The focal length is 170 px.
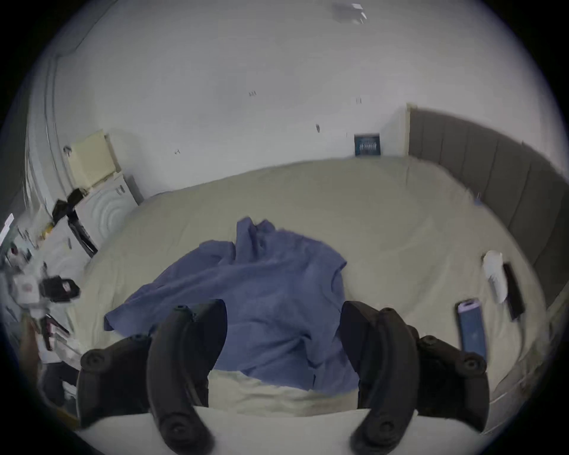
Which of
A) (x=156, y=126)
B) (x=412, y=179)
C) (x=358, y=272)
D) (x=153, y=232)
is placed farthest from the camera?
(x=156, y=126)

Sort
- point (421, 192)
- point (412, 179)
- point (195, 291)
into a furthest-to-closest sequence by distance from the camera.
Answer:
point (412, 179) > point (421, 192) > point (195, 291)

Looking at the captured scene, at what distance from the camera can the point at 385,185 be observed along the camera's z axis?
55.2 centimetres

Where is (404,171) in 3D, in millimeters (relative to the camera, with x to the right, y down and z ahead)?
(544, -254, 614)

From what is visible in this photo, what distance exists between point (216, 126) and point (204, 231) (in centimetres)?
75.7

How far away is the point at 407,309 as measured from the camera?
22.9cm

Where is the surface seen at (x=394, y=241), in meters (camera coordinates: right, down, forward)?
(0.265, 0.033, 0.350)

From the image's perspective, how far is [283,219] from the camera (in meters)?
0.503

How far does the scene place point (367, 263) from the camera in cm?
32.7

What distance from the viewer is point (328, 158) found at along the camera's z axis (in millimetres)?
997

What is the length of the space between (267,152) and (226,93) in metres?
0.466

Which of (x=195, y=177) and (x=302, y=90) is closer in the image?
(x=302, y=90)

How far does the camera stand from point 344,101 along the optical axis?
764 mm

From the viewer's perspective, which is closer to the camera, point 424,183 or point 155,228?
point 424,183

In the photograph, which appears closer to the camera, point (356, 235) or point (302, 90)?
point (356, 235)

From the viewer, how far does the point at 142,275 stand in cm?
40.2

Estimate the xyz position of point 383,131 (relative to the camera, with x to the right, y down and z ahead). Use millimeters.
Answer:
(634, -616, 840)

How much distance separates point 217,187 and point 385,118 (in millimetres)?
1110

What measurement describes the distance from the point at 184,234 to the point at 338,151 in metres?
0.963

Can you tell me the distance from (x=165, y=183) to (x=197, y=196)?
602 millimetres

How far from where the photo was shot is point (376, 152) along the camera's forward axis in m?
0.924

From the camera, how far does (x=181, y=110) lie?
79.8 cm

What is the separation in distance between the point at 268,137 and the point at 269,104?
0.206 m
